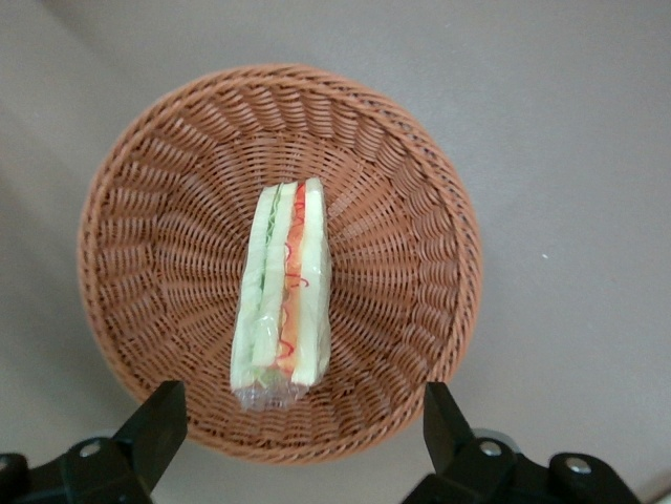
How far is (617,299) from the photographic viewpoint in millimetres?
334

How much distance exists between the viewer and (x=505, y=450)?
10.1 cm

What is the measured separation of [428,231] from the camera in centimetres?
30.5

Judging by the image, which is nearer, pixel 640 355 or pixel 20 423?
pixel 640 355

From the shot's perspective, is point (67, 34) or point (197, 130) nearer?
point (197, 130)

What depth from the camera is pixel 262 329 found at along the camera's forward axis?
23.0 cm

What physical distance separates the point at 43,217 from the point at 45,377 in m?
0.149

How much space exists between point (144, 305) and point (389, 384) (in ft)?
0.686

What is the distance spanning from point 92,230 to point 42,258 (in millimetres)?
107

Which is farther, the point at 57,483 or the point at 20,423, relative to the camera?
the point at 20,423

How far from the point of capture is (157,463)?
12.5 cm

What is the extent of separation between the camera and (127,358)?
1.028 feet

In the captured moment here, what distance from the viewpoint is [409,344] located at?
0.324m

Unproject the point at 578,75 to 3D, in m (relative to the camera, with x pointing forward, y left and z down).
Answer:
(0.305, -0.181, -0.138)

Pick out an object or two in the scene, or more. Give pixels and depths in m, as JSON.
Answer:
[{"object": "sandwich", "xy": [283, 295], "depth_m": 0.243}, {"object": "basket", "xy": [147, 201], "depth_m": 0.314}]

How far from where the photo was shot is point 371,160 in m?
0.309

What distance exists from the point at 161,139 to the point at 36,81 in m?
0.139

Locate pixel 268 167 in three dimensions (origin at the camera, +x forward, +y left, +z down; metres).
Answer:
(0.315, 0.054, -0.070)
